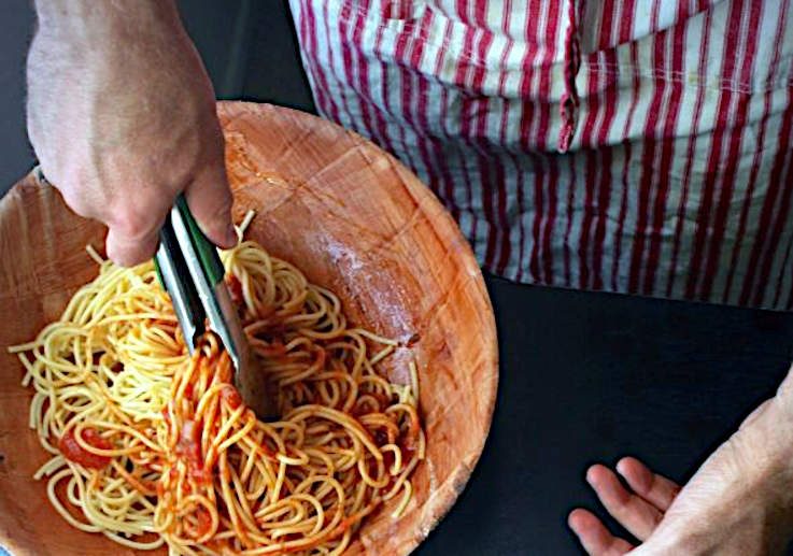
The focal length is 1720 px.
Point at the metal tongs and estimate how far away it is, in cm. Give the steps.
Location: (206, 298)
Edges: (167, 218), (262, 416)
Apparent size = √((262 − 167)² + (416 − 218)²) = 220 px
Real size ≈ 14.0 cm
Distance = focal length × real size / apparent size = 1720 × 14.0 / 220 = 109.5 cm
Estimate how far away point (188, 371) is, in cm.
116.6
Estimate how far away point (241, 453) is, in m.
1.183
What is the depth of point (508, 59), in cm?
119.6
